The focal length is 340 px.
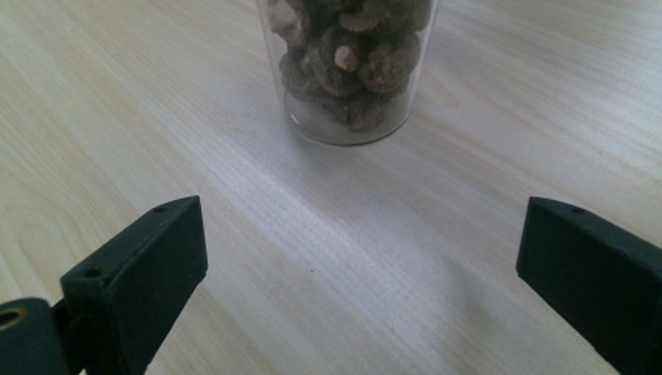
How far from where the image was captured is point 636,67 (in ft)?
0.55

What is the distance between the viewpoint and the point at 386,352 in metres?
0.11

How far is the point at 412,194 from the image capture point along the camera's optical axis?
13.7cm

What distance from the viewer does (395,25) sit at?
10.5 cm

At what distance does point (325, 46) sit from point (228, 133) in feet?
0.22

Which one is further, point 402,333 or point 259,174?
point 259,174

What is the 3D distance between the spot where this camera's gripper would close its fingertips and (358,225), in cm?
2.0

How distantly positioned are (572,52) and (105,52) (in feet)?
0.82

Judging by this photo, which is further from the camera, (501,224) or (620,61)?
(620,61)

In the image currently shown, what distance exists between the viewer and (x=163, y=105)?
16.4cm

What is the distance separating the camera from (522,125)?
152 millimetres

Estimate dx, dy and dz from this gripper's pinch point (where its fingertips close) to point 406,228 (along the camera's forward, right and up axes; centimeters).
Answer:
(1.8, 2.0, -0.7)

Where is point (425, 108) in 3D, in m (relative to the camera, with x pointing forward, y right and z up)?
(0.159, 0.045, 0.037)

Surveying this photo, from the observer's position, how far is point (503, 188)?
0.14 metres

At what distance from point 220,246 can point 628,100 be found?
0.20 m

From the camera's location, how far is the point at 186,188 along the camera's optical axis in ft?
0.46

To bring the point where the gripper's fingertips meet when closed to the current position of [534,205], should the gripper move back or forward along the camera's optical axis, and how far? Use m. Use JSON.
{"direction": "back", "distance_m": 0.028}

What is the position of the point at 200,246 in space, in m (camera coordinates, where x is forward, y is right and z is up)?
(0.088, -0.034, -0.015)

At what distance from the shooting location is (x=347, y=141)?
14.5 centimetres

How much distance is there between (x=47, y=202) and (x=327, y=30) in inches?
5.23

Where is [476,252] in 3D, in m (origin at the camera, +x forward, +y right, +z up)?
(0.125, 0.054, -0.024)

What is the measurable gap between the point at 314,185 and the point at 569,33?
0.17 m

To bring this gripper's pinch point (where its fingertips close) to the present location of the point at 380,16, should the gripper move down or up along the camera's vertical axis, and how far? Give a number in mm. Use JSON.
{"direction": "up", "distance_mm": 59}

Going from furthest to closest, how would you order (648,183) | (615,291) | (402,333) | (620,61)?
(620,61) → (648,183) → (402,333) → (615,291)

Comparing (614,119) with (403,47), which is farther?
(614,119)

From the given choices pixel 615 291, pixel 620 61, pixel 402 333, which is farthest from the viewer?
pixel 620 61
